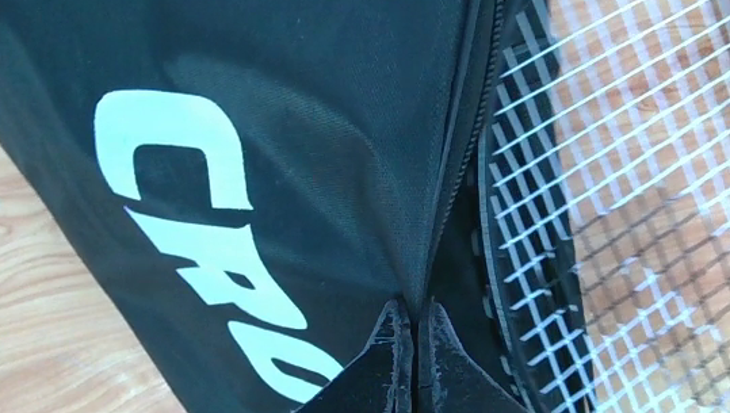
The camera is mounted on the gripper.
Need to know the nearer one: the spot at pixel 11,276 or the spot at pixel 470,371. spot at pixel 470,371
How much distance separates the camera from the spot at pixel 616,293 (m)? 0.297
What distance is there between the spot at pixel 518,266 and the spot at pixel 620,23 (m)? 0.140
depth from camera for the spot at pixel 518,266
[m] 0.272
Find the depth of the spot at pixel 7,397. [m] 0.291
